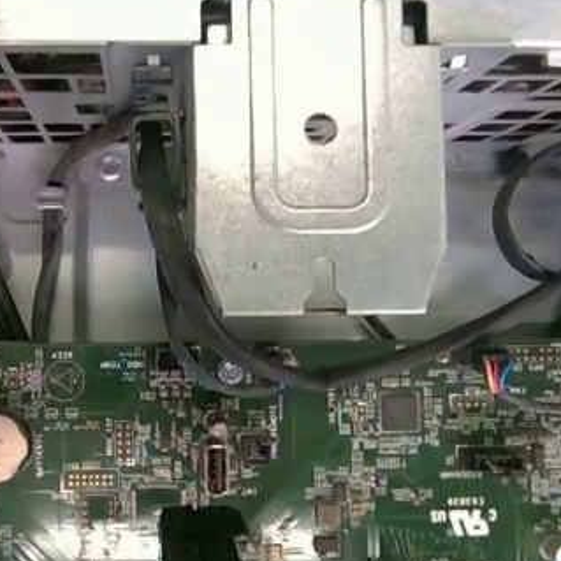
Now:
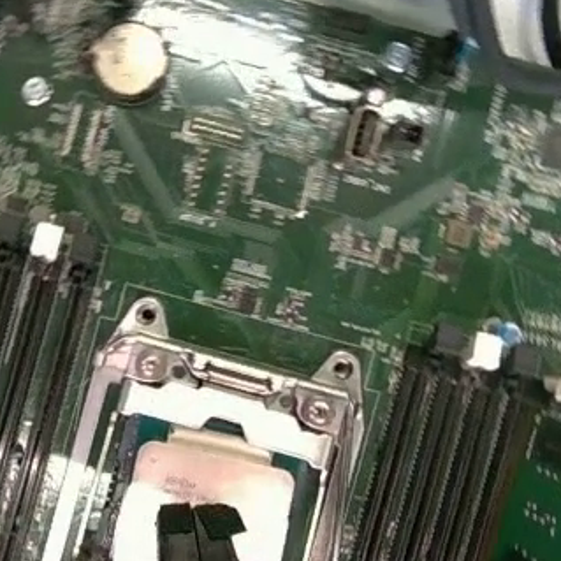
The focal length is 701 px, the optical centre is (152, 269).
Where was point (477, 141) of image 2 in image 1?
[323, 425]
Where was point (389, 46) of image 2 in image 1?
[221, 364]
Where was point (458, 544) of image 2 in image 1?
out of view
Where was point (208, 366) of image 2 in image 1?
out of view
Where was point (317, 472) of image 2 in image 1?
out of view
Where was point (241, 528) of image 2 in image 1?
out of view
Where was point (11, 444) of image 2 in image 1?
out of view
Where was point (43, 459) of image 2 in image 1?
out of view
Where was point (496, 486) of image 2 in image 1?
out of view
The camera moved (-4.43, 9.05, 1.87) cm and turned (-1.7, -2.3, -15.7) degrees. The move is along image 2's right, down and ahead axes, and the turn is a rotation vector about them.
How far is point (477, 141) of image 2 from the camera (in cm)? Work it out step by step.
In image 1: (323, 425)
Lens distortion: small
Without the rotation = (323, 425) rotated by (1.7, 2.3, 15.7) degrees = (305, 449)
Shift in y = 449 - 141 = 308 px
Pixels from centre = 449 - 269 = 180 px
Depth = (focal length · move down - pixels from centre · move ahead) / shift = (701 · 9.05 - 180 · 1.87) / 308 = (6344.05 - 336.6) / 308 = 6007.45 / 308 = 19.5 cm
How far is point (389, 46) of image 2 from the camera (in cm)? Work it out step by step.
In image 1: (221, 364)
Lens distortion: small
Without the rotation = (221, 364) rotated by (1.7, 2.3, 15.7) degrees = (223, 362)
Shift in y = 362 - 46 = 316 px
Pixels from centre = 362 - 269 = 93 px
Depth = (focal length · move down - pixels from centre · move ahead) / shift = (701 · 9.05 - 93 · 1.87) / 316 = (6344.05 - 173.91) / 316 = 6170.14 / 316 = 19.5 cm
